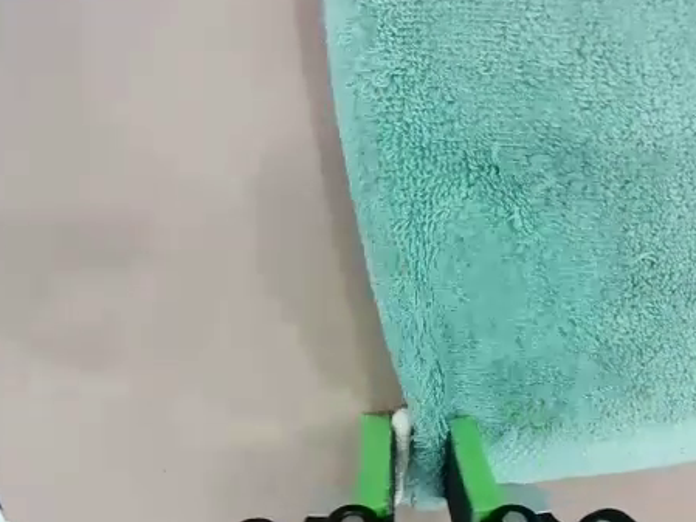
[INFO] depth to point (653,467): 14.7 centimeters
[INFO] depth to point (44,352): 15.7 centimeters
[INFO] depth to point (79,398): 16.1 centimeters
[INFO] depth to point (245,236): 14.1 centimeters
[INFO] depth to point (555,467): 14.9 centimeters
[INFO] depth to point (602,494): 15.5 centimeters
